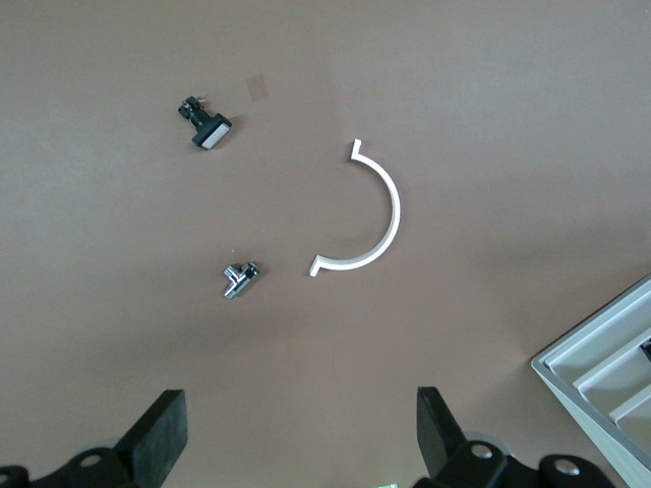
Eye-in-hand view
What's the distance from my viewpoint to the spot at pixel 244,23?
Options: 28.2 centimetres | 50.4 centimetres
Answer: 50.4 centimetres
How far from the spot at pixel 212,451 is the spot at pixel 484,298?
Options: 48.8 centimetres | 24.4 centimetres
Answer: 48.8 centimetres
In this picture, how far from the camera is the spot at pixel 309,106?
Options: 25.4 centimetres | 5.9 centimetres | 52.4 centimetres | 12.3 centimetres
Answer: 52.4 centimetres
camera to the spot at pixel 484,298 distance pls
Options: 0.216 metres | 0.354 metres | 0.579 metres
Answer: 0.579 metres
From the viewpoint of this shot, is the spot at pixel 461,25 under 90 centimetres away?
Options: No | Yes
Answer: Yes
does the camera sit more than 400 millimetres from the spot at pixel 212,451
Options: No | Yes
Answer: Yes
